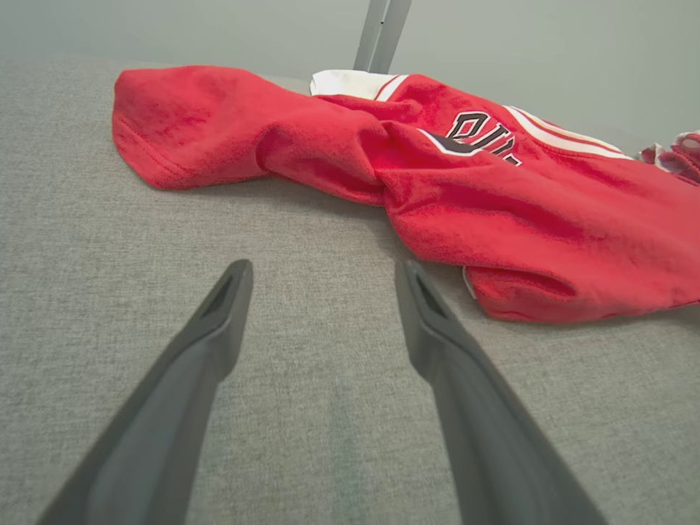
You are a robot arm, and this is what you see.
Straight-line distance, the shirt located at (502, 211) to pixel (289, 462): 160 mm.
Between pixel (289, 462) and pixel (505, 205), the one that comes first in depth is pixel (289, 462).
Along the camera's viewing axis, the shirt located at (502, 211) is 198 mm out.
